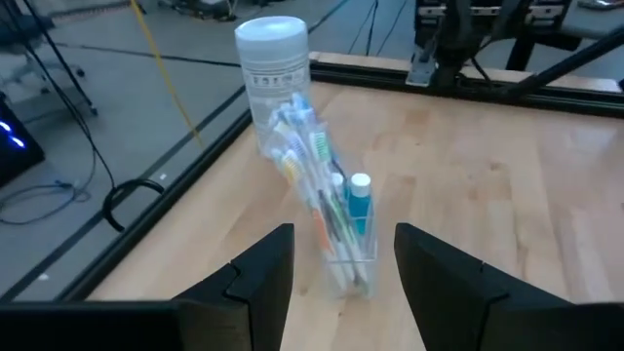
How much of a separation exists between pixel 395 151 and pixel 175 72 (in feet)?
9.834

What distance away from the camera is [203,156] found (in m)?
0.556

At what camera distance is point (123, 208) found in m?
1.600

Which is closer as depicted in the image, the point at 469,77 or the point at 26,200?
the point at 469,77

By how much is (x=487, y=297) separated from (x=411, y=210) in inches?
16.48

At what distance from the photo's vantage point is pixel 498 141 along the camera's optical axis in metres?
0.568

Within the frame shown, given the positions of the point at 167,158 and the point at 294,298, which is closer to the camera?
the point at 294,298

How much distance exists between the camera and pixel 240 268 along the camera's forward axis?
7.2cm

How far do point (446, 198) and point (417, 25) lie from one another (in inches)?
10.21

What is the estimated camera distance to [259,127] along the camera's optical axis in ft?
1.725

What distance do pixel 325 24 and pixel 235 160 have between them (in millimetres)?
3555

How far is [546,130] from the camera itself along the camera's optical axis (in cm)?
58.7

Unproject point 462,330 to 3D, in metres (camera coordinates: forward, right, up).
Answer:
(0.066, 0.031, -0.032)

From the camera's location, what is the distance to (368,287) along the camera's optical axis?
1.177 ft

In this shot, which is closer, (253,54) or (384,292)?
(384,292)

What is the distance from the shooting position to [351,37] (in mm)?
3291

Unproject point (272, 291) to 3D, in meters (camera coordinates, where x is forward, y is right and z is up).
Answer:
(0.074, -0.010, -0.027)

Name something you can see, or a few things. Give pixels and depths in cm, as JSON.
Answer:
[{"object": "small blue bottle", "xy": [360, 199], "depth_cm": 37.9}]
